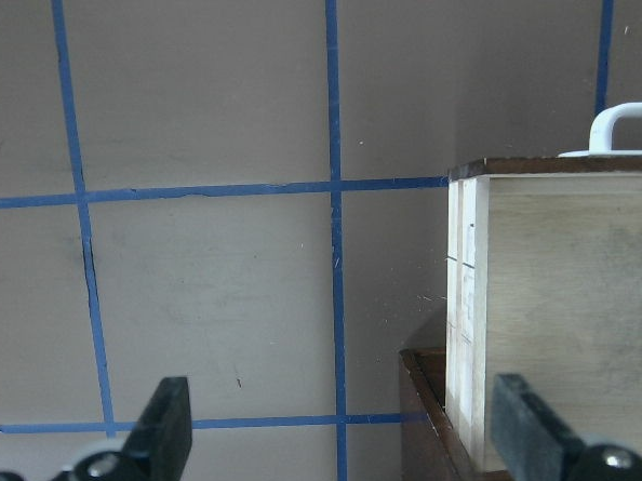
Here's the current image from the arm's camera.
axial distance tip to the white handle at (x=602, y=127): 18.4 centimeters.
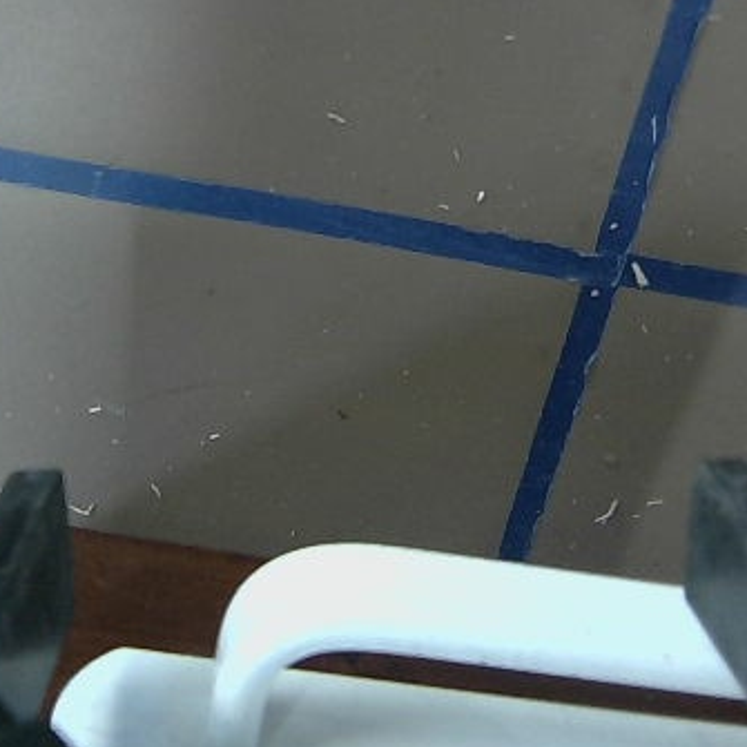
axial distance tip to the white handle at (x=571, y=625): 1.4 centimeters.
